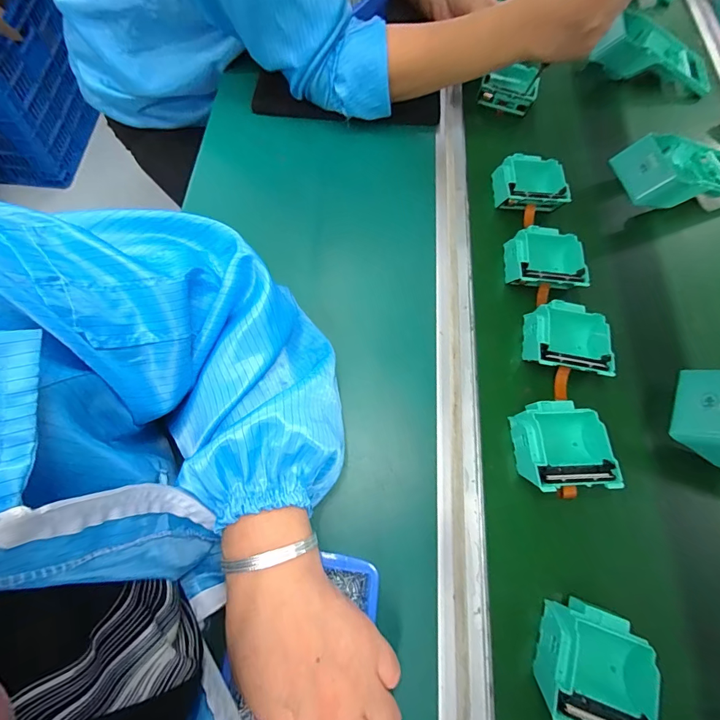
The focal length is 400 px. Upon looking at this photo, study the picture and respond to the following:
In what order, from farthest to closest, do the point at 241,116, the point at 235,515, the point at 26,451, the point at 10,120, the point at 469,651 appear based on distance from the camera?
1. the point at 10,120
2. the point at 241,116
3. the point at 469,651
4. the point at 235,515
5. the point at 26,451

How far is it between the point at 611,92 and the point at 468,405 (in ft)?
1.867

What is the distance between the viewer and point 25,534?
0.497ft

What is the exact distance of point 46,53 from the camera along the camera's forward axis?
115.7 cm

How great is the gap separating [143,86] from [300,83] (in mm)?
279

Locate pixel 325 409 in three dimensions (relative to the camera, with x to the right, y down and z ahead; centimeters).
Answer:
(-2.6, 3.7, 29.8)

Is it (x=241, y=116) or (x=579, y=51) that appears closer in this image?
(x=579, y=51)

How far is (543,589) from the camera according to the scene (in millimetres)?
339

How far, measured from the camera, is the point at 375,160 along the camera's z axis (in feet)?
1.673

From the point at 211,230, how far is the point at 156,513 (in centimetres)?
20.8

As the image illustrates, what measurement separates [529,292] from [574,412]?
0.148 metres

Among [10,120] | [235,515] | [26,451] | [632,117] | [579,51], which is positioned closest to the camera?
[26,451]

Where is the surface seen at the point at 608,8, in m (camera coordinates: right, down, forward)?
(0.239, -0.339, 0.382)

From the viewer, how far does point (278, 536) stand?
0.256 meters

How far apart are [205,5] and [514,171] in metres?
0.413

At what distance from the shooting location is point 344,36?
0.446 meters

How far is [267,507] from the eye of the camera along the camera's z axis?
0.855 ft

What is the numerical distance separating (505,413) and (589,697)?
22.1 cm

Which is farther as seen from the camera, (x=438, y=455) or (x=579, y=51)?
(x=579, y=51)

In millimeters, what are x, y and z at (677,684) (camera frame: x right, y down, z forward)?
(258, 263, 322)

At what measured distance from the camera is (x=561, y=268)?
42.5 cm

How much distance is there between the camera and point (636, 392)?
1.380 feet
